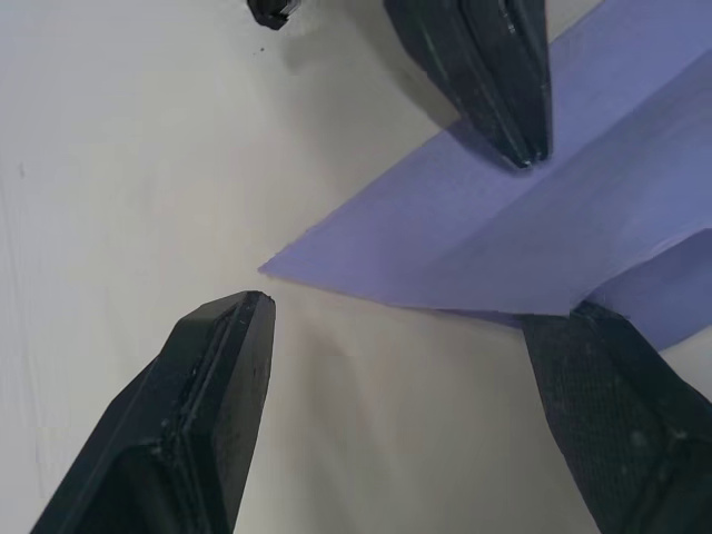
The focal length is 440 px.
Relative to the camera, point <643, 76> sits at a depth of 10 centimeters.
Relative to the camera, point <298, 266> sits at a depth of 14 centimeters.
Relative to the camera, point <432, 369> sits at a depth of 11 centimeters.
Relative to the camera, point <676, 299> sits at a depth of 8 centimeters.
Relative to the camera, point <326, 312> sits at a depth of 13 centimeters.
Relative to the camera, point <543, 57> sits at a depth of 9 centimeters.
